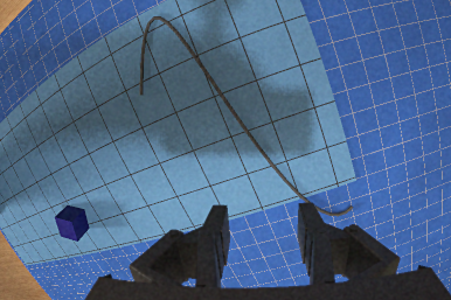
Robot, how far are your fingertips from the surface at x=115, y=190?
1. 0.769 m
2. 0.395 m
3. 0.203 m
3
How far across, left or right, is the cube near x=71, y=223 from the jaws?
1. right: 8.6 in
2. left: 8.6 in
2
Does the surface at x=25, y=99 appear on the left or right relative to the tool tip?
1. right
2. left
2
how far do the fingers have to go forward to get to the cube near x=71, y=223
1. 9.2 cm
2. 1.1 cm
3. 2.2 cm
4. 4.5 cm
1
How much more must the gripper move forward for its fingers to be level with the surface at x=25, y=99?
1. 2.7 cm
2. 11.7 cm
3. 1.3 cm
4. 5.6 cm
2
